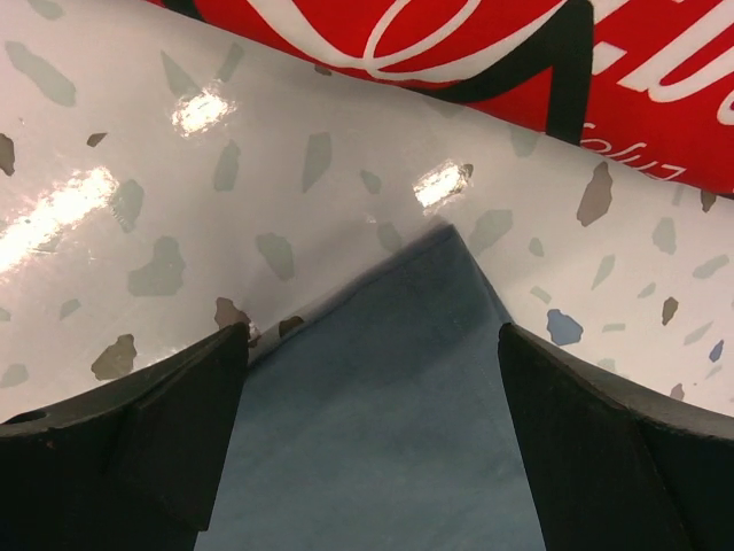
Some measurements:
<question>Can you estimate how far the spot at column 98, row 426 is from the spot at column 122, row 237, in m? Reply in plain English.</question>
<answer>Going straight from the spot at column 122, row 237 to the spot at column 98, row 426 covers 0.078 m.</answer>
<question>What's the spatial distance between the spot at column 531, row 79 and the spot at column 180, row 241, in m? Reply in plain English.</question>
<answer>Between the spot at column 531, row 79 and the spot at column 180, row 241, the distance is 0.106 m.</answer>
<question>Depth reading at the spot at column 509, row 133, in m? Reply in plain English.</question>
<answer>The spot at column 509, row 133 sits 0.145 m from the camera.</answer>
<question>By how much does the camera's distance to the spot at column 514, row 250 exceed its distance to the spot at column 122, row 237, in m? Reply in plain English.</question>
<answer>The difference in camera distance, the spot at column 514, row 250 minus the spot at column 122, row 237, is 0.029 m.</answer>
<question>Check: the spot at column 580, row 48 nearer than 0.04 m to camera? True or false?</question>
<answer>False.</answer>
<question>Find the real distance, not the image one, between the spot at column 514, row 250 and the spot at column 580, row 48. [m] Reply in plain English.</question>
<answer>The distance from the spot at column 514, row 250 to the spot at column 580, row 48 is 0.079 m.</answer>
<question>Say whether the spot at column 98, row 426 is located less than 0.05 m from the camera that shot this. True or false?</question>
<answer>False.</answer>
